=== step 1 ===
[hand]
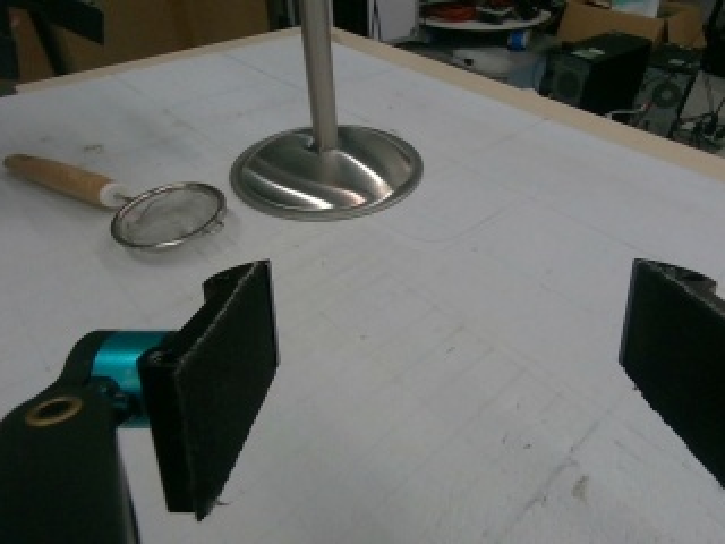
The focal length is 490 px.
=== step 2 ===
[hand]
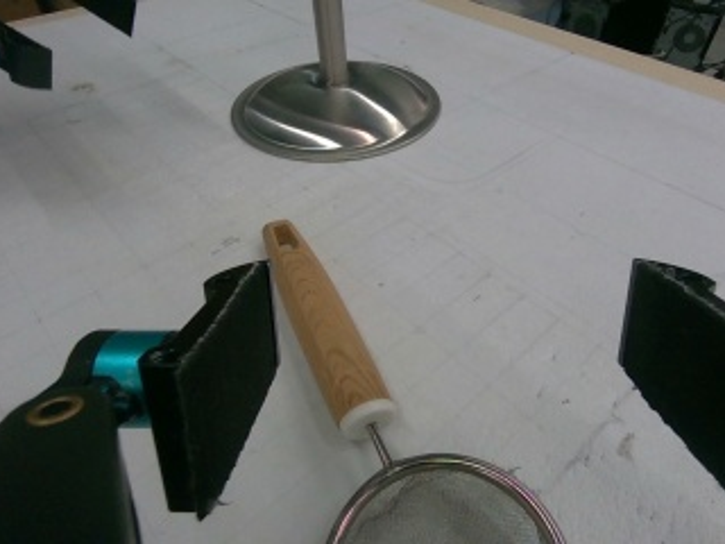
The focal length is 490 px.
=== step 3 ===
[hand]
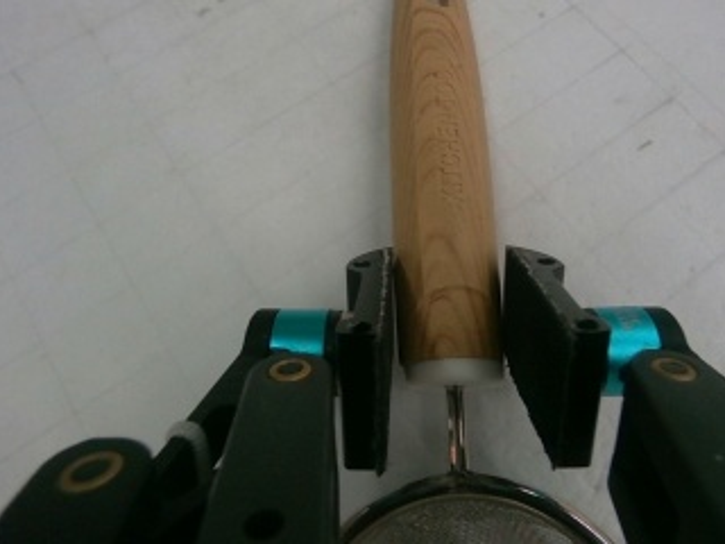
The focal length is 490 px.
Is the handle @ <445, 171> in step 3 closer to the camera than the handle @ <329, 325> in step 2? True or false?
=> true
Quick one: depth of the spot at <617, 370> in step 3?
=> 72 millimeters
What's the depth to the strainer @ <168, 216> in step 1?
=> 344 millimeters
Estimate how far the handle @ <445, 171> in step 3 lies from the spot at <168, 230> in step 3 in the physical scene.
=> 73 millimeters
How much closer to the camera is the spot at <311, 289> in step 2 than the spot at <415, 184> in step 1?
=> 158 millimeters
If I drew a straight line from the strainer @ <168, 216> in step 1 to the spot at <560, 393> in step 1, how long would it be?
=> 271 millimeters
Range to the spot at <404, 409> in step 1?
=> 218 millimeters
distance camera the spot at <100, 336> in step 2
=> 83 millimeters
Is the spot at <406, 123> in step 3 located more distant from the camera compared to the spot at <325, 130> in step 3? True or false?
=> false
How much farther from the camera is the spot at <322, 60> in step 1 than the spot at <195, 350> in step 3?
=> 219 millimeters
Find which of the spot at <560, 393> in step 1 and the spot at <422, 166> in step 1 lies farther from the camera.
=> the spot at <422, 166> in step 1
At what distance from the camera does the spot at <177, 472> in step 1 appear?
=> 71 millimeters
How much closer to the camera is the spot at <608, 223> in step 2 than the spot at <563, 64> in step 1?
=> 1322 millimeters
